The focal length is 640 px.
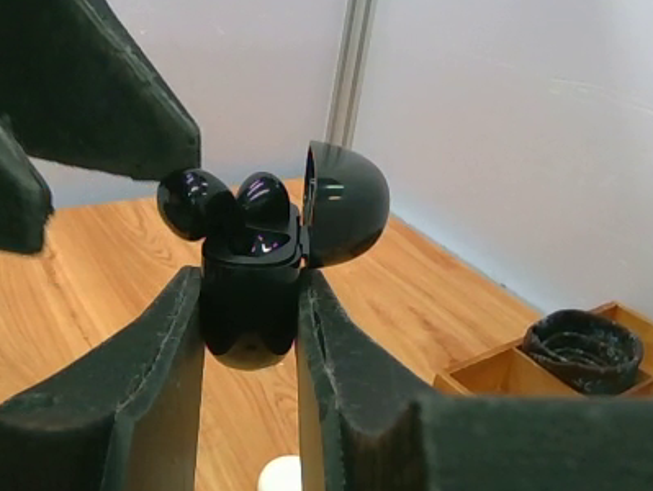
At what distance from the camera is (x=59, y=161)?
0.152 m

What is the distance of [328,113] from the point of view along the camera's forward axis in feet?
3.201

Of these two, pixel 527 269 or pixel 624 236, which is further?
pixel 527 269

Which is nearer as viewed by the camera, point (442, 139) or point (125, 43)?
point (125, 43)

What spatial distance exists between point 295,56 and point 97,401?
87.1 cm

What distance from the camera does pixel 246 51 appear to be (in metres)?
0.845

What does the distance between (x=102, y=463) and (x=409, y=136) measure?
2.796ft

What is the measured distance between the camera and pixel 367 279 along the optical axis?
2.394 ft

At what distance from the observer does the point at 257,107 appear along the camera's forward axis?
895 mm

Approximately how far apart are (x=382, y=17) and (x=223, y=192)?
0.824 m

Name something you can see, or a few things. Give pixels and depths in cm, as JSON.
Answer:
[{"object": "hinged lid", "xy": [347, 202], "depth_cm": 12.6}, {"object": "charging case", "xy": [252, 323], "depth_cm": 12.5}]

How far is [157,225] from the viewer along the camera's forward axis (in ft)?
2.511

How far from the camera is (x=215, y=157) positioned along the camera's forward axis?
0.891 meters

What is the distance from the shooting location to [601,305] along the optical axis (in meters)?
0.701

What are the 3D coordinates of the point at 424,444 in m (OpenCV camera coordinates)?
(0.006, 0.011, 0.038)

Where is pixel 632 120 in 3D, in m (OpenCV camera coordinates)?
(0.299, -0.124, 0.637)

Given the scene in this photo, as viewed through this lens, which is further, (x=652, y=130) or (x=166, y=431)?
(x=652, y=130)

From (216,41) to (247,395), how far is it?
1.599 feet
